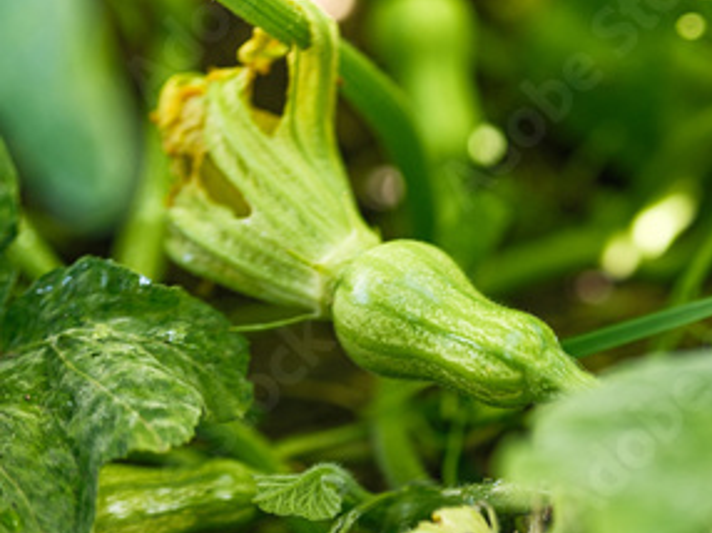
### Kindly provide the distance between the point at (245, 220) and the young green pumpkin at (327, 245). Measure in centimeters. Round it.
Roughly 3cm.

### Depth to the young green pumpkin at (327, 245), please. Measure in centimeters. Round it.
70cm from the camera.

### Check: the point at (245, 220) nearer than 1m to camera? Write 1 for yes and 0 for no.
1

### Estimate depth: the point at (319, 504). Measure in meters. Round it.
It's about 0.62m away.

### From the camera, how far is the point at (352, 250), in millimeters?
Roughly 698mm from the viewpoint.

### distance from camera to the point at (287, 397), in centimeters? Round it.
90cm from the camera.

